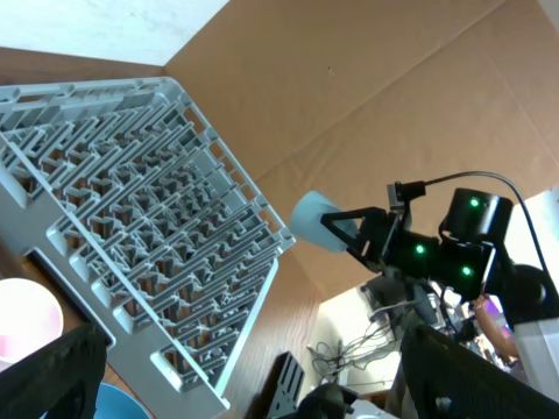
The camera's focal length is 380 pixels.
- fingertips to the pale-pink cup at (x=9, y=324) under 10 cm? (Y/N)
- N
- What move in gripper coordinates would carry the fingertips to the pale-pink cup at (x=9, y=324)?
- left by 22.1 cm; down by 16.7 cm; forward by 18.5 cm
